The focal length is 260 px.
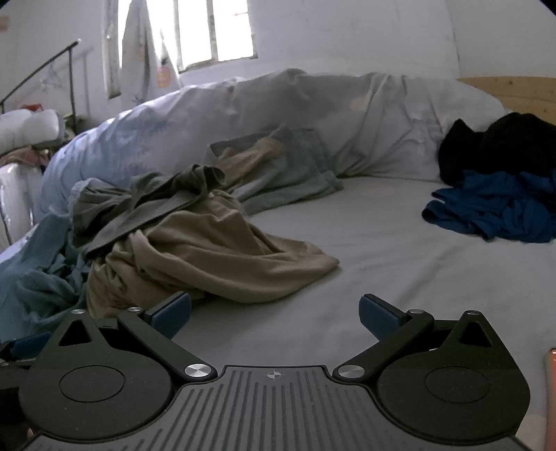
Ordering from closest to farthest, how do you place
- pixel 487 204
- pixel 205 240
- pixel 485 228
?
pixel 205 240, pixel 485 228, pixel 487 204

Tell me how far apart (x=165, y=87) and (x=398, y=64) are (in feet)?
3.778

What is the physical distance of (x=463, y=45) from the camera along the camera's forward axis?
0.830 m

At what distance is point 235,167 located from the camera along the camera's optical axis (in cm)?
51.5

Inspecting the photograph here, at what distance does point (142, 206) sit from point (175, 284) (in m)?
0.132

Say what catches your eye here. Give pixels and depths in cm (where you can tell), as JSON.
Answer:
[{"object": "crumpled tan garment", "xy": [215, 260], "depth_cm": 24.0}, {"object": "grey-green garment", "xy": [149, 205], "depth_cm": 30.1}, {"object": "wooden headboard", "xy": [514, 90]}, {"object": "light blue garment", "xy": [35, 278]}, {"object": "rolled pale blue duvet", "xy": [278, 115], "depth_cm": 59.3}]

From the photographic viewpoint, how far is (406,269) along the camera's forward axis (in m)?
0.274

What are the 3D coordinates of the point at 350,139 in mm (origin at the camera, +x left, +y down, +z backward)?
(-184, -230, -604)

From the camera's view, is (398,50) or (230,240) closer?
(230,240)

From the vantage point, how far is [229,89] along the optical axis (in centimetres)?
62.3

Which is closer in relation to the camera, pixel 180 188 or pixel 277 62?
pixel 180 188

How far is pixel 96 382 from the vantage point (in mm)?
42

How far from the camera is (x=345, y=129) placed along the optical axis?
607mm

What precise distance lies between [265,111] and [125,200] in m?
0.387

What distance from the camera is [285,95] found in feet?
1.958

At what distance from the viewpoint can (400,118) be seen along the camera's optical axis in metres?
0.605

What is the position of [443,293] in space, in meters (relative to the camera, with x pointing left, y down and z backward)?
(-0.173, 0.065, -0.226)

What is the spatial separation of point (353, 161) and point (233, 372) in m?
0.635
